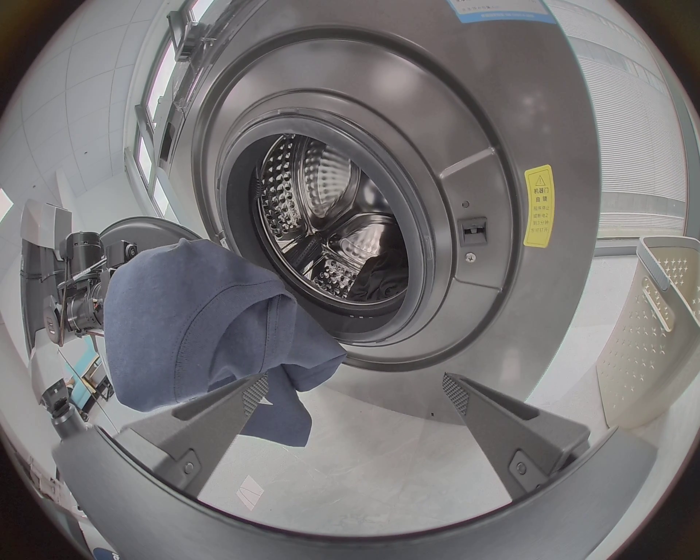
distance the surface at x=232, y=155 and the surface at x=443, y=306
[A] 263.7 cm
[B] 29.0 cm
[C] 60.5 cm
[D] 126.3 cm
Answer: B
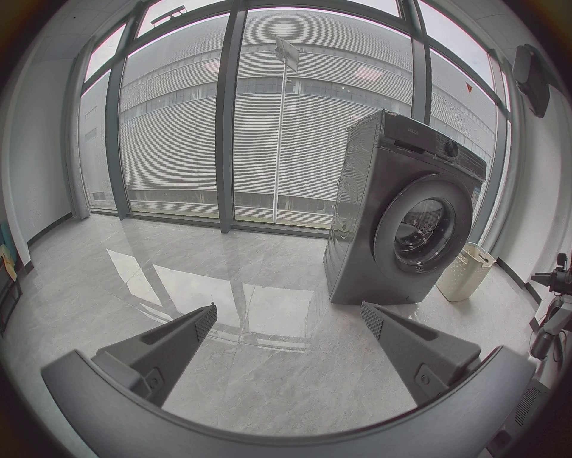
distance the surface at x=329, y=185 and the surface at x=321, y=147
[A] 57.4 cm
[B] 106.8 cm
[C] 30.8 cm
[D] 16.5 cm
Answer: C
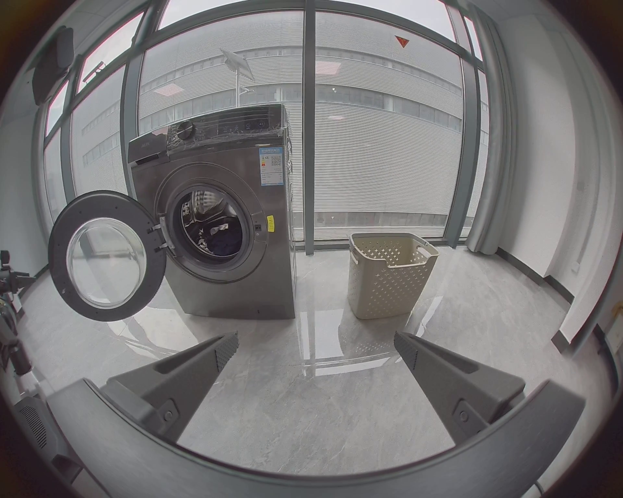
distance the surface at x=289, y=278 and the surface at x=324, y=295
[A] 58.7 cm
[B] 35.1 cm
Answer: B
